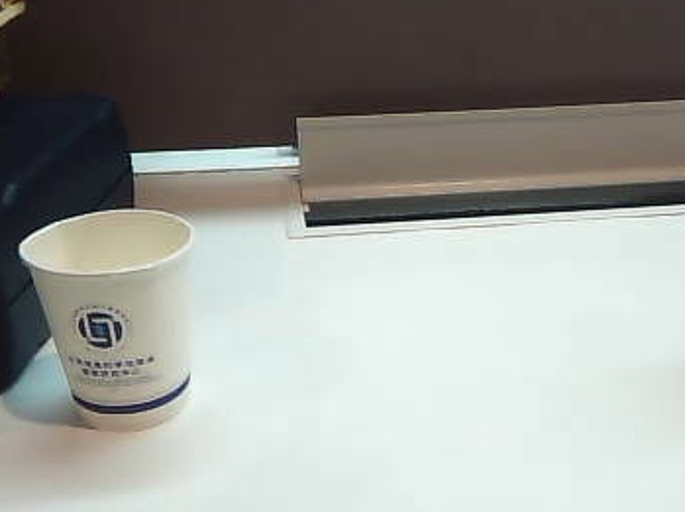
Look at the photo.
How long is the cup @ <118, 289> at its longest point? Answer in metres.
0.102 metres

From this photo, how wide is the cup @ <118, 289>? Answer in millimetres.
58 millimetres

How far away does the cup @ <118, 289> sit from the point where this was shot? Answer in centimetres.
37.4 centimetres

